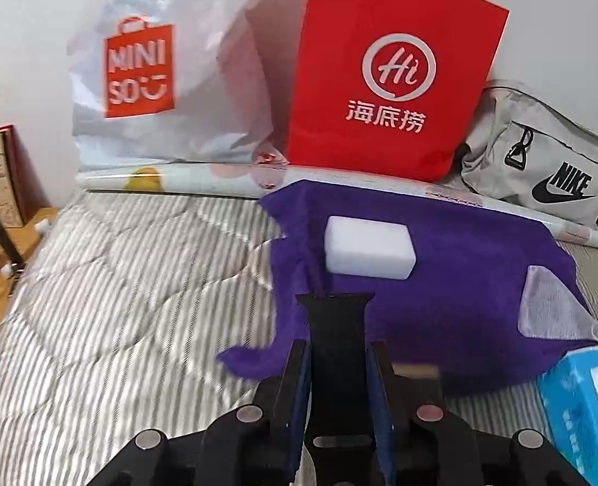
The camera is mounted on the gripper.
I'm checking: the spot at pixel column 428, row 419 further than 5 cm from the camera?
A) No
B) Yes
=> B) Yes
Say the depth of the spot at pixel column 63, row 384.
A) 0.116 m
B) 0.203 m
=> B) 0.203 m
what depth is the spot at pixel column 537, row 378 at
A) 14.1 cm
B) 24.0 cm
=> B) 24.0 cm
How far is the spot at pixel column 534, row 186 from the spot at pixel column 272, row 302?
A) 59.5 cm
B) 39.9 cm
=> B) 39.9 cm
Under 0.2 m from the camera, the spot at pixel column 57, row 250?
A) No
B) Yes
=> A) No
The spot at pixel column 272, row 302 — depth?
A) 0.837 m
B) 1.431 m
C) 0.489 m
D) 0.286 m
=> D) 0.286 m
